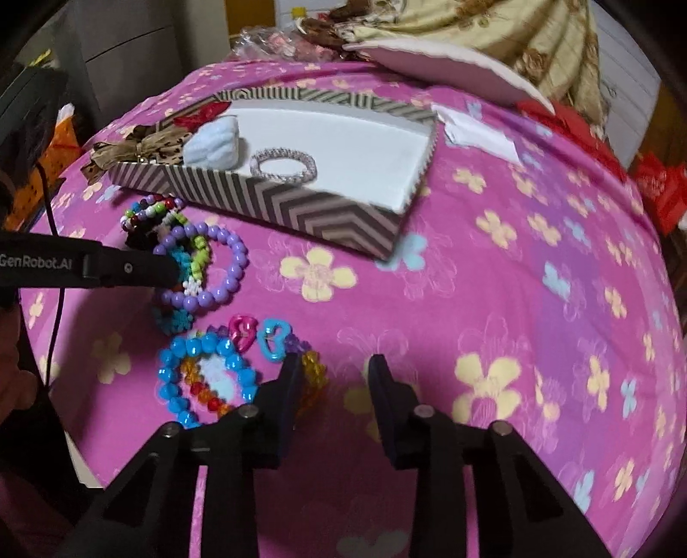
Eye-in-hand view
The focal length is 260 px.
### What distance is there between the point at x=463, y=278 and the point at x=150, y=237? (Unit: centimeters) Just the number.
23.1

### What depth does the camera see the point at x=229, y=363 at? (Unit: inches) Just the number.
4.7

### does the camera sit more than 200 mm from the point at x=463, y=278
no

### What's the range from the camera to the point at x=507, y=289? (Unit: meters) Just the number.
0.154

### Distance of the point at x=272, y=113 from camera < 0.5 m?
yes

